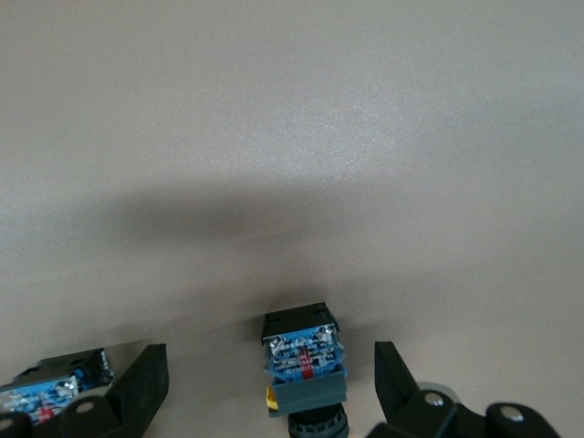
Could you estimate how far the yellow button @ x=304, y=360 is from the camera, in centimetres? Approximately 16.0 centimeters
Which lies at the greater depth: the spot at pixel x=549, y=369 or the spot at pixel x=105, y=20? The spot at pixel x=549, y=369
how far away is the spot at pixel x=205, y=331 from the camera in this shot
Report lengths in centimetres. Approximately 18.0 centimeters
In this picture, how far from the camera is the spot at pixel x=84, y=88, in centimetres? Approximately 16.4 centimeters
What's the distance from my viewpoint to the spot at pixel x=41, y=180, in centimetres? Approximately 16.7 centimeters
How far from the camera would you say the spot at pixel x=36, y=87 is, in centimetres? Approximately 16.2 centimeters
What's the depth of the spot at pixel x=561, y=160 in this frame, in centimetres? Approximately 17.9 centimeters
